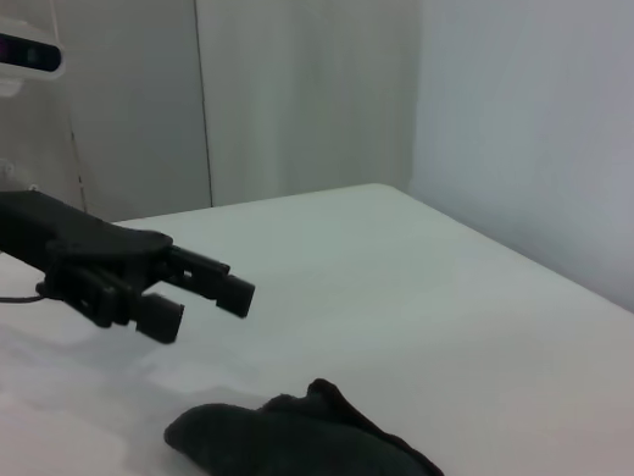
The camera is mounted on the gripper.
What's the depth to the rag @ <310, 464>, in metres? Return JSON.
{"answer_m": 0.392}
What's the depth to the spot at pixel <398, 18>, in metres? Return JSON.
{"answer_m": 1.111}
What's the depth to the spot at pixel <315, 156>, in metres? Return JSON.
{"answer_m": 1.433}
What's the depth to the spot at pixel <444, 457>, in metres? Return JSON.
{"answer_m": 0.416}
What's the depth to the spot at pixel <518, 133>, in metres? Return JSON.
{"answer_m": 0.714}
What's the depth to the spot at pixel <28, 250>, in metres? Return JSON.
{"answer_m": 0.403}
